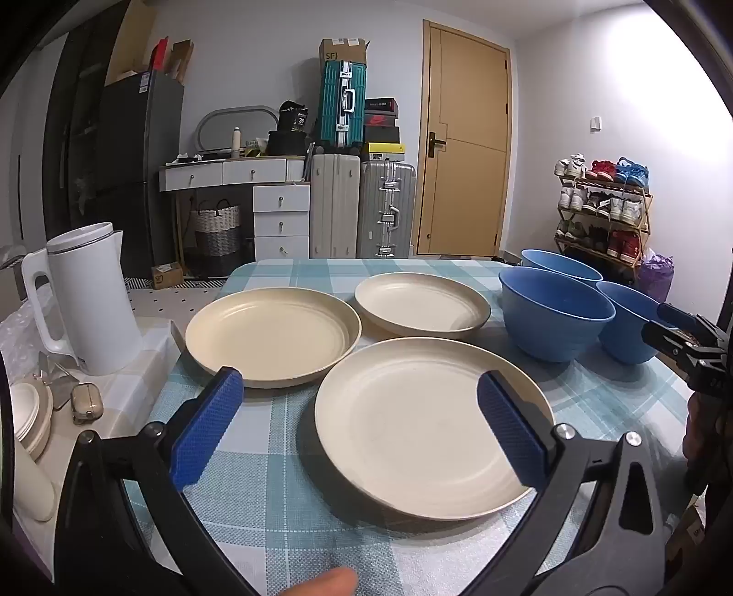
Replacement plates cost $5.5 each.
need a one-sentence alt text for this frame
Wrist-camera view of a gripper over a checked tablecloth set with cream plates and blue bowls, with suitcases and a shoe rack behind.
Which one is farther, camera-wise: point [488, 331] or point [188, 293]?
point [188, 293]
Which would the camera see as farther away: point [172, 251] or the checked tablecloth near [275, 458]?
point [172, 251]
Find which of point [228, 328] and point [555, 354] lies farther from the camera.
point [228, 328]
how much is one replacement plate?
$5.5 each
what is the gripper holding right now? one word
Nothing
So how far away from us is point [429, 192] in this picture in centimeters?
270.9 centimeters
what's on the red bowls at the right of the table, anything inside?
The bowls on the right are blue, not red, and no contents are visible in them.
